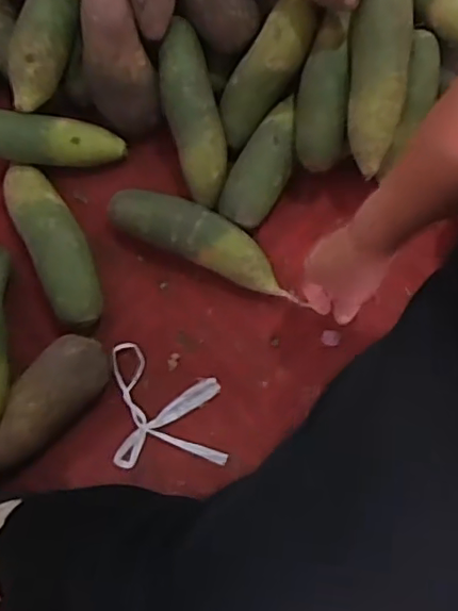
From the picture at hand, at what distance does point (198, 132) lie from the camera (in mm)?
654

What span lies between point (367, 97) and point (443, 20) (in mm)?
131

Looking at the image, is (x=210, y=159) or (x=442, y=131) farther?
(x=210, y=159)

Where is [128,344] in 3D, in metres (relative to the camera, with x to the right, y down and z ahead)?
(-0.106, 0.040, 0.661)

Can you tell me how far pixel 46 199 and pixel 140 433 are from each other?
0.886 ft

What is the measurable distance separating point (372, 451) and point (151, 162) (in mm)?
530

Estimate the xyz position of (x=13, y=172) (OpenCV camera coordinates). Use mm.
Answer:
(-239, -148, 684)

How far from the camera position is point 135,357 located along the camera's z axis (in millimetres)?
659

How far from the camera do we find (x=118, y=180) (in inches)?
27.99

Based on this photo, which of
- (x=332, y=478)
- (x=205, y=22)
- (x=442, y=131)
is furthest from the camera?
(x=205, y=22)

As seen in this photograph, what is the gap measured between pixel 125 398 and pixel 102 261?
0.155 metres

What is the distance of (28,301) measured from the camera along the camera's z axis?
69.0 centimetres

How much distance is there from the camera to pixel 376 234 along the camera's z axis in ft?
1.527

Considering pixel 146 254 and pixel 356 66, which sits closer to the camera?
pixel 356 66

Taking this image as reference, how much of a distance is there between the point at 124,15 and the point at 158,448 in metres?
0.449

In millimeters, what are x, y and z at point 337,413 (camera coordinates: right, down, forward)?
(50, 50, 287)

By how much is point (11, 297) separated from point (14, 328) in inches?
1.35

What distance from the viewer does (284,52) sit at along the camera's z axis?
640mm

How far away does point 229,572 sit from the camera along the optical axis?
240 millimetres

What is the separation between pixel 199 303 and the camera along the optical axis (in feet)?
2.252

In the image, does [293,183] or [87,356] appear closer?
[87,356]

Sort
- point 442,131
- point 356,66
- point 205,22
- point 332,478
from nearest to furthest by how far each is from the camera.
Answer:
1. point 332,478
2. point 442,131
3. point 356,66
4. point 205,22

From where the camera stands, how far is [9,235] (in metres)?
0.730
